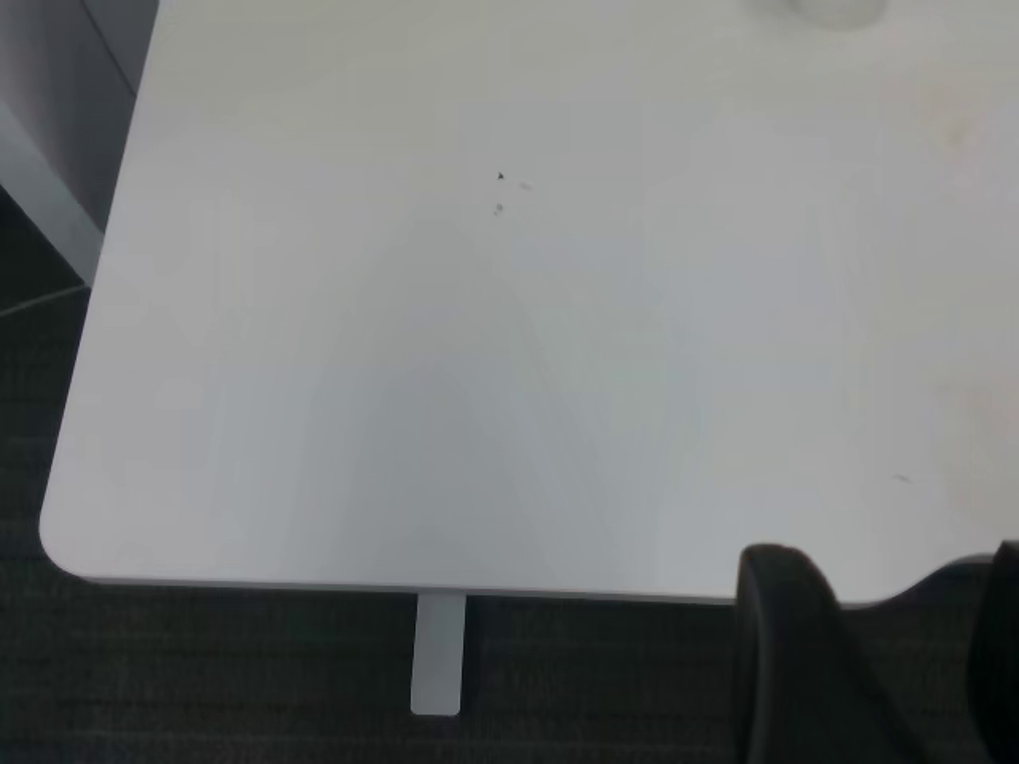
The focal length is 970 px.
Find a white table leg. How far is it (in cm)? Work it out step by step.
Location: (440, 611)
Edge pixels: (414, 653), (462, 656)
Apparent span = √((462 - 414)² + (656 - 653)²) = 48 px
Physical span ≈ 6.3 cm
Depth = focal length · physical span / apparent span = 970 · 6.3 / 48 = 127.3 cm
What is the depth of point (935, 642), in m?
1.291
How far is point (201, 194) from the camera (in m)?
0.561
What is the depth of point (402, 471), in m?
0.494
